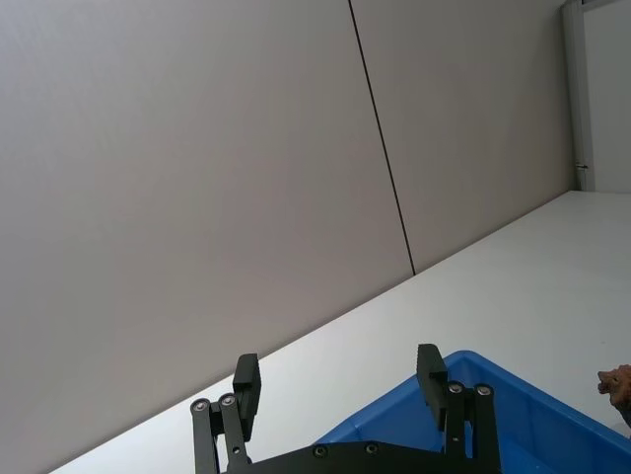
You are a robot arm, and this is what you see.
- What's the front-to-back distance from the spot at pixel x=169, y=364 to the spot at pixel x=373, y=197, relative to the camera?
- Approximately 11.0 cm.
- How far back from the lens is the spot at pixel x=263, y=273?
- Approximately 53.4 cm.
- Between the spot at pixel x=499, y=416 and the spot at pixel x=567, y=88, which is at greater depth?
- The spot at pixel x=567, y=88.
